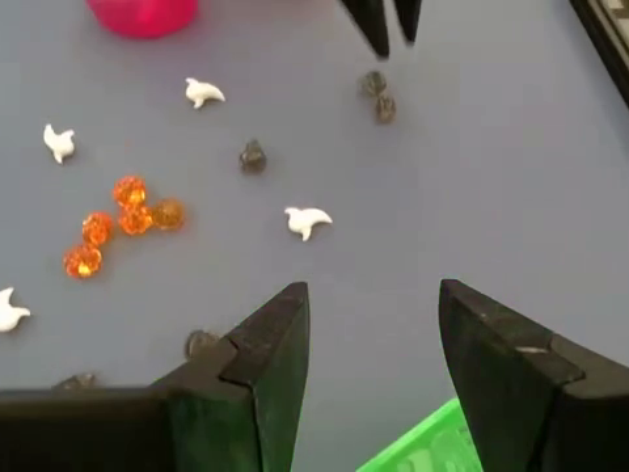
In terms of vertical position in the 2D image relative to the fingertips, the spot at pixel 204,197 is further up.
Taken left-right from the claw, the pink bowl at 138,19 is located 7 inches left.
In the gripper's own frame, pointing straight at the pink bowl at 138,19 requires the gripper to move up.
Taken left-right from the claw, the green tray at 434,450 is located 2 inches right.
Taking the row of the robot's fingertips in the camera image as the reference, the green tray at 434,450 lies below it.
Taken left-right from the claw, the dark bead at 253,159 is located 3 inches left.
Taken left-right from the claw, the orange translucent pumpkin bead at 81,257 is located 7 inches left.
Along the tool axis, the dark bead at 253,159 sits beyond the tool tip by 9 inches.
